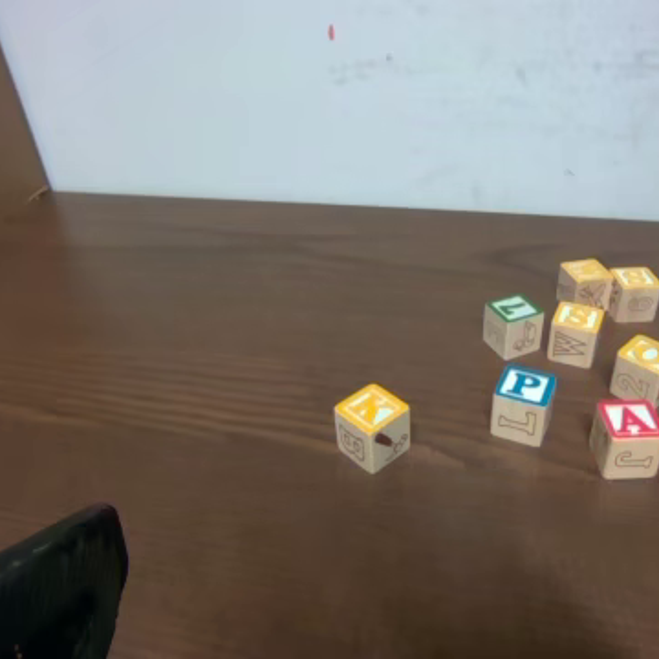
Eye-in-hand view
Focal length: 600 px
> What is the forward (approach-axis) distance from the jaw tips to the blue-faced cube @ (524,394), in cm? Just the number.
20.7
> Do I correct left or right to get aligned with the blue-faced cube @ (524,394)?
right
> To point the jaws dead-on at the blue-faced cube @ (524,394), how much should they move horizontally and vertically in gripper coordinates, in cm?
6.2 right, 10.3 down
